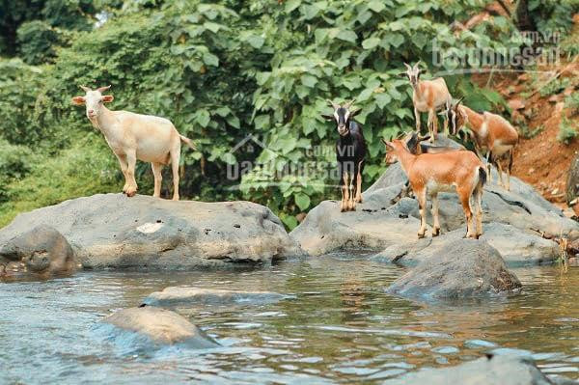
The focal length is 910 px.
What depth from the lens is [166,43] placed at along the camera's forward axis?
18922mm

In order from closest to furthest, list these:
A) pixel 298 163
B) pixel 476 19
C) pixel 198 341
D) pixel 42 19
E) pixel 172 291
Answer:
1. pixel 198 341
2. pixel 172 291
3. pixel 298 163
4. pixel 476 19
5. pixel 42 19

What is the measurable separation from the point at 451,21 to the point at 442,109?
4764 millimetres

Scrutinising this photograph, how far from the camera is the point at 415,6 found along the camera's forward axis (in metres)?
17.4

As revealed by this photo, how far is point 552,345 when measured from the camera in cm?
710

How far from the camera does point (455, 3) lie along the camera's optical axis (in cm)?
1806

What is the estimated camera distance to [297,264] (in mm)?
12664

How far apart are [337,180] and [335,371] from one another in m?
11.0

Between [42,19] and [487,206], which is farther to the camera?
[42,19]

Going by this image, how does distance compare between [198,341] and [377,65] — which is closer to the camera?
[198,341]

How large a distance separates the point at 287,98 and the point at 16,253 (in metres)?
7.12

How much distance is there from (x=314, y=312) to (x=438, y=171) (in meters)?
4.02

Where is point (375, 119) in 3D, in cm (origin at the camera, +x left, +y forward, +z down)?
(-162, 1709, -138)

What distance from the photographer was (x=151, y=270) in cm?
1209

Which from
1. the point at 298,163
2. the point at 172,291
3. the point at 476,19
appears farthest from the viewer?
the point at 476,19

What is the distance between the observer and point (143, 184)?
19078 mm

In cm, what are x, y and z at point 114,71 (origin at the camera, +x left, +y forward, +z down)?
(367, 1906, -253)

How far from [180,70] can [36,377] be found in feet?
39.4

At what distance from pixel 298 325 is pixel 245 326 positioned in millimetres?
471

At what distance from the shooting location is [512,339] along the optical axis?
7.36 m

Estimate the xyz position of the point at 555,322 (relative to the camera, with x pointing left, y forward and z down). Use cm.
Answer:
(-235, 803, 115)

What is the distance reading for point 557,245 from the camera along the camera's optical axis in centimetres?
1252

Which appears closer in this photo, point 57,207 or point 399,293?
point 399,293
